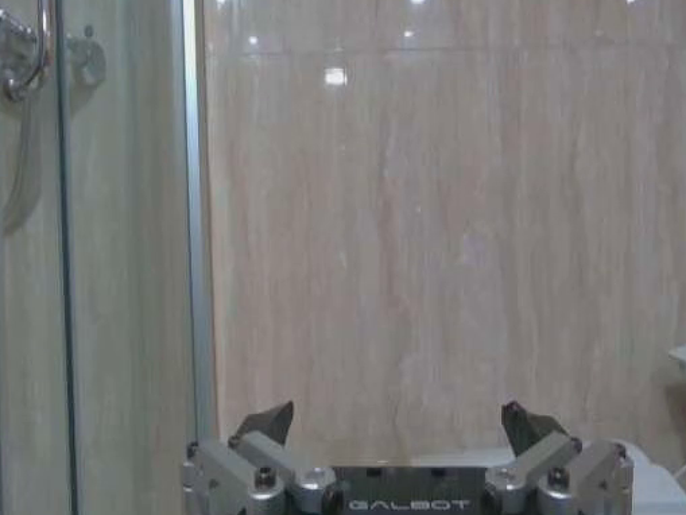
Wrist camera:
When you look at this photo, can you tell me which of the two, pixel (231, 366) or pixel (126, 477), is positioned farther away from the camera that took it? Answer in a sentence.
The farther one is pixel (231, 366).
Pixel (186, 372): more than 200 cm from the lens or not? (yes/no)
no
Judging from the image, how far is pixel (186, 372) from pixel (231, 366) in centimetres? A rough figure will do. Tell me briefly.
Approximately 9 cm.
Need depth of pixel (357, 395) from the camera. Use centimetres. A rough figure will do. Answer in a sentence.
I'd say 90 cm.
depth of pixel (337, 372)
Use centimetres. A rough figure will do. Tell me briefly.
91 cm or so.
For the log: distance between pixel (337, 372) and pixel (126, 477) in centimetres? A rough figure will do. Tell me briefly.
39 cm or so.
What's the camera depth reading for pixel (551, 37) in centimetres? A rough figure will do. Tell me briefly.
92 cm or so.
